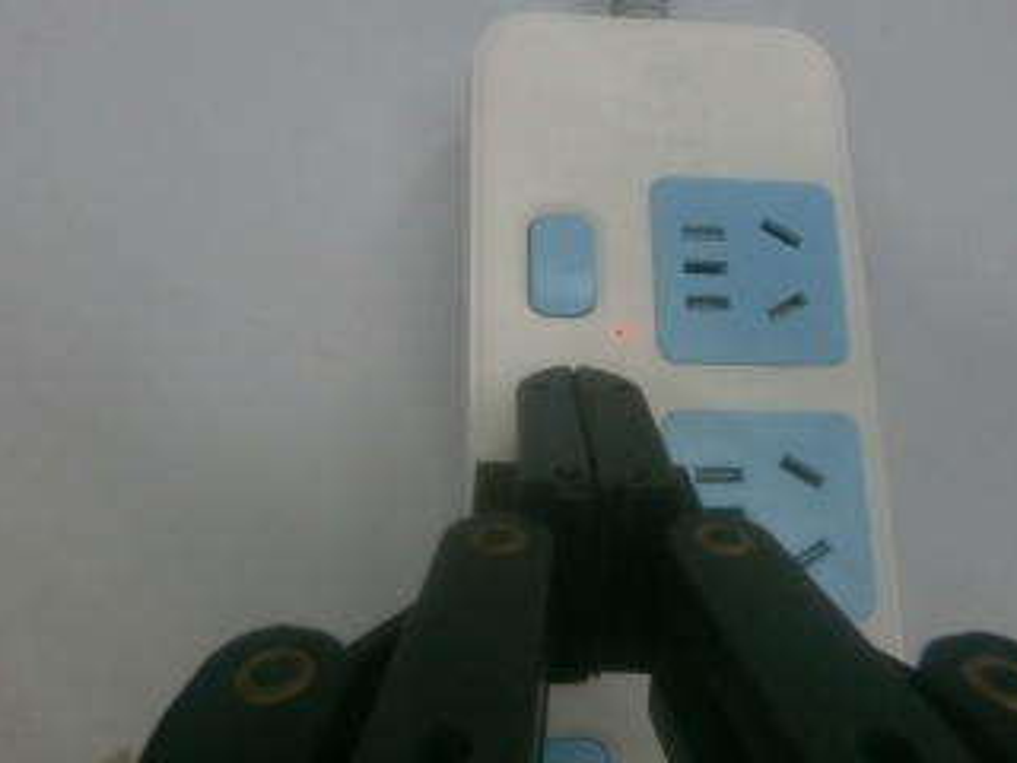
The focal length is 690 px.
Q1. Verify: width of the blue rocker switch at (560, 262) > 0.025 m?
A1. No.

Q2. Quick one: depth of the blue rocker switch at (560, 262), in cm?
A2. 12.0 cm.

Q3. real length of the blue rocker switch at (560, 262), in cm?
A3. 1.8 cm.

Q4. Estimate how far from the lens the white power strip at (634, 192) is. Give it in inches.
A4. 4.8 in.

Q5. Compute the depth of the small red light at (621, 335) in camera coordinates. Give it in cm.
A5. 11.7 cm.

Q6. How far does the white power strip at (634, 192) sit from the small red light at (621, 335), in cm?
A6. 2.7 cm.

